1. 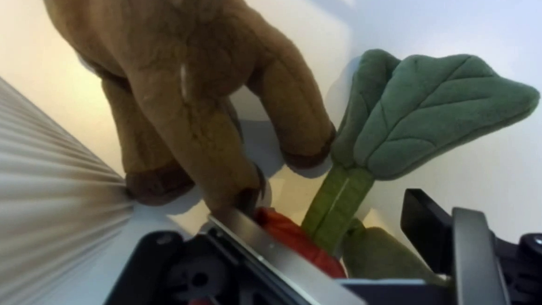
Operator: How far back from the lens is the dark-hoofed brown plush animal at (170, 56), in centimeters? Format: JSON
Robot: {"estimate_cm": 11.4}
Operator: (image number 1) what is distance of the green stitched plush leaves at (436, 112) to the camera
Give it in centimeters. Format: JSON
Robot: {"estimate_cm": 12.9}
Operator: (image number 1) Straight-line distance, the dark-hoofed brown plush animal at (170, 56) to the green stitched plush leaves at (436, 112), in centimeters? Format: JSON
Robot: {"estimate_cm": 9.8}
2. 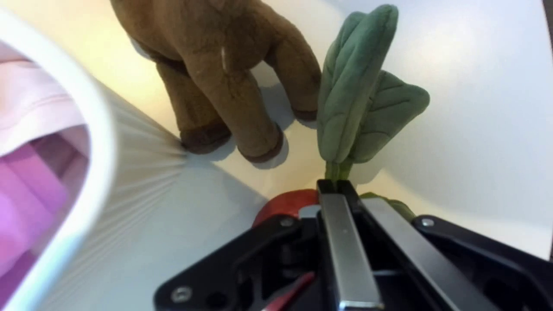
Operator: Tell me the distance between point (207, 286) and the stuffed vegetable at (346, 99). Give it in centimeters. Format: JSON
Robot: {"estimate_cm": 9.9}
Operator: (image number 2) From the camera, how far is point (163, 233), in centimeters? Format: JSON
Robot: {"estimate_cm": 22.5}
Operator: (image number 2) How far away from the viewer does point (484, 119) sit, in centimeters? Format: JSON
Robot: {"estimate_cm": 24.4}
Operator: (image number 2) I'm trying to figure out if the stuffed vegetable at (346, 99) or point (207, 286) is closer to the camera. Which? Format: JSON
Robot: {"estimate": "point (207, 286)"}
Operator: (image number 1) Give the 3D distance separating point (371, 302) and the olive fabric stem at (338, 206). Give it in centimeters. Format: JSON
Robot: {"estimate_cm": 6.1}
